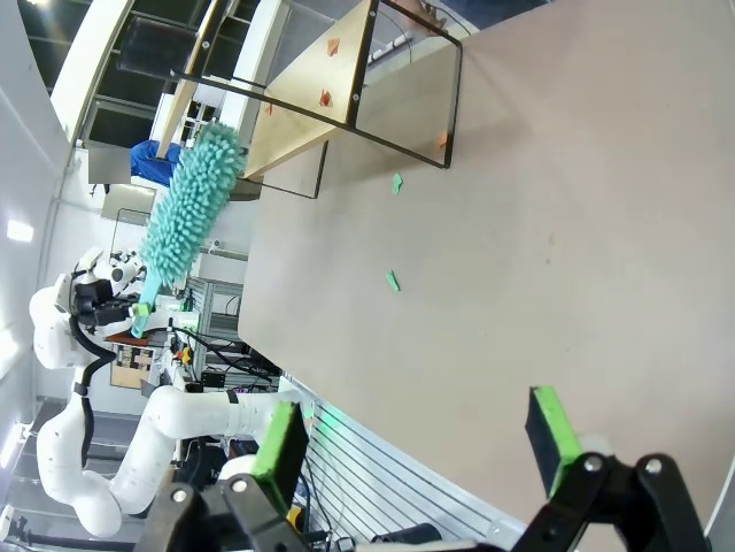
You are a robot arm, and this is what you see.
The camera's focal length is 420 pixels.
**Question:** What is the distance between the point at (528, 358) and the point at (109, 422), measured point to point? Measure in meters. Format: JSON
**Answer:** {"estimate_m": 4.930}

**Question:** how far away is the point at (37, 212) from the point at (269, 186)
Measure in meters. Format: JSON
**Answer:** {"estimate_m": 3.921}

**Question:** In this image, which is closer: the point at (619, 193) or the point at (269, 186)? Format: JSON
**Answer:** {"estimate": "point at (619, 193)"}

